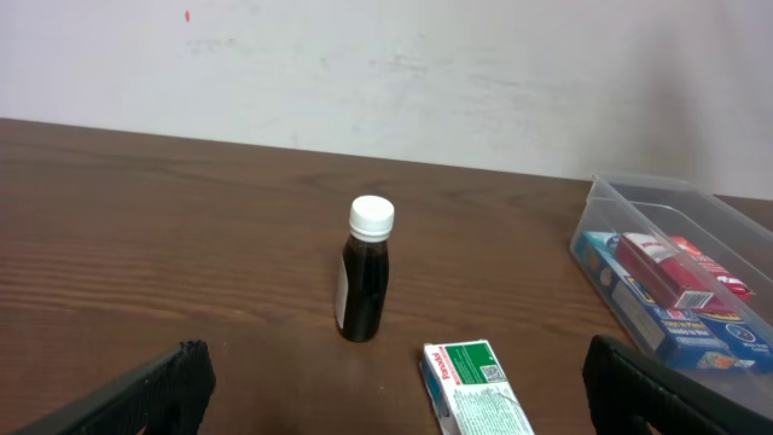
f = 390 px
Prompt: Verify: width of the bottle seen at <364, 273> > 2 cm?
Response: Yes

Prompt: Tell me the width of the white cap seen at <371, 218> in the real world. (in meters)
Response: About 0.028 m

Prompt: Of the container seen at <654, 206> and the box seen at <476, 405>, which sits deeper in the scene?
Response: The container

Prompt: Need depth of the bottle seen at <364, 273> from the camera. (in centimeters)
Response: About 27.7 cm

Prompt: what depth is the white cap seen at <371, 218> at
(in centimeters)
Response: About 25.9 cm

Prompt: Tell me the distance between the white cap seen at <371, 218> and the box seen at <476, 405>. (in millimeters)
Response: About 134 mm

